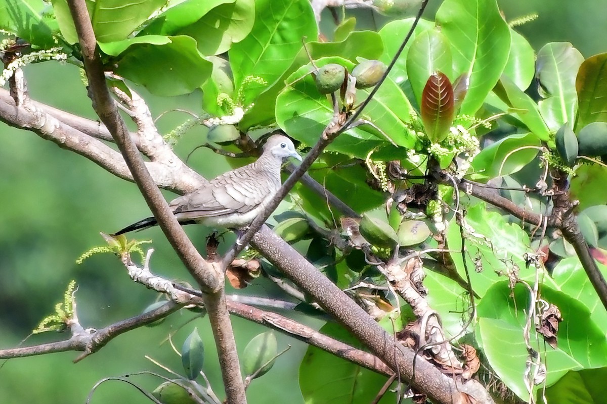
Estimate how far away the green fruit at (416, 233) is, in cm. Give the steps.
Edges: (397, 233), (431, 233)
Real span ≈ 3.5 cm
Span in the image = 431 - 397 = 34 px
Focal length ≈ 6110 px
Distance from the camera = focal length × real span / span in the image = 6110 × 3.5 / 34 = 629.0 cm
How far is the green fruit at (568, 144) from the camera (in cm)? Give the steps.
Edges: (560, 127), (574, 162)
Real span ≈ 3.8 cm
Span in the image = √((574 - 560)² + (162 - 127)²) = 38 px
Distance from the camera = focal length × real span / span in the image = 6110 × 3.8 / 38 = 611.0 cm
